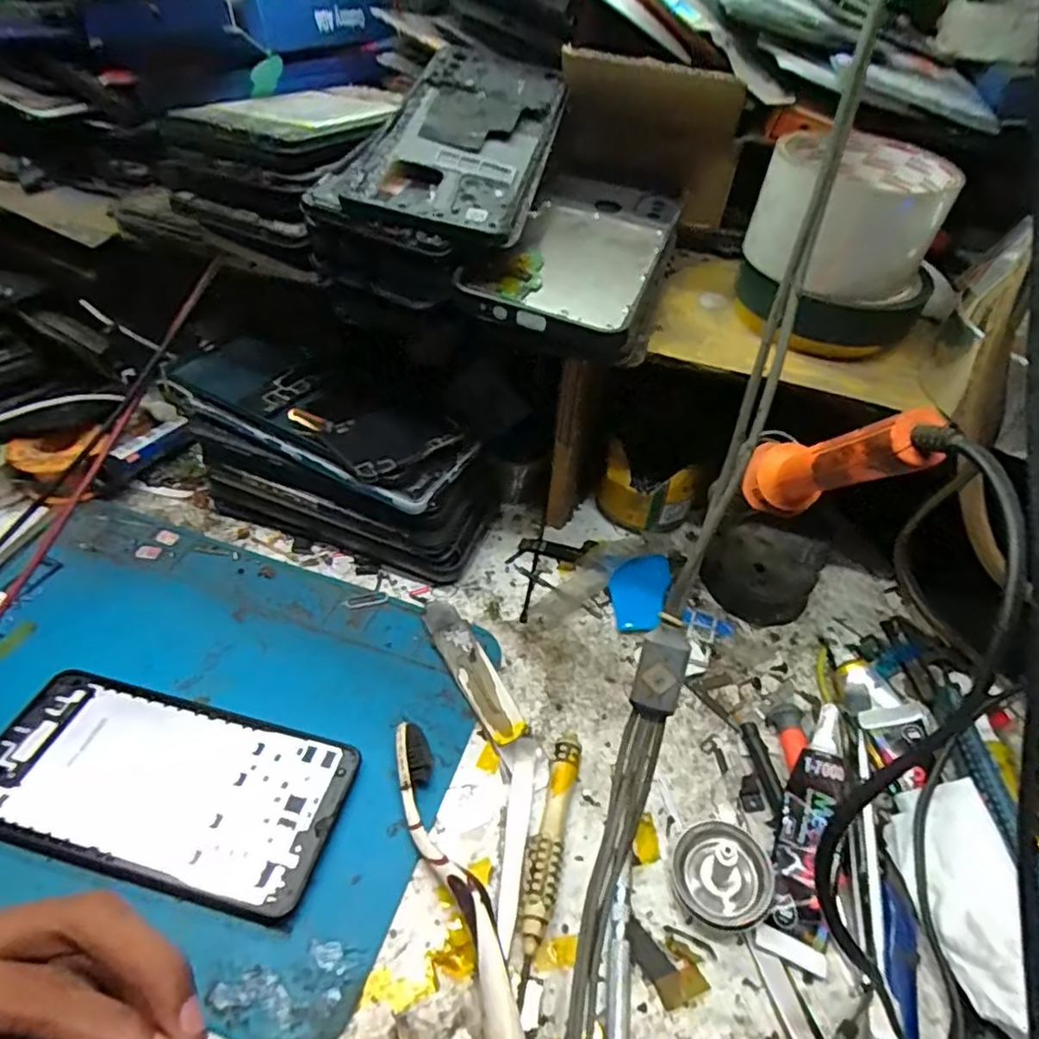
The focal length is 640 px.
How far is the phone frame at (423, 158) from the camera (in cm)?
30.3
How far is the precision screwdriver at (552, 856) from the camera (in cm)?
27.6
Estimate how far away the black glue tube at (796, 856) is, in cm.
28.4
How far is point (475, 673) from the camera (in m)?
0.340
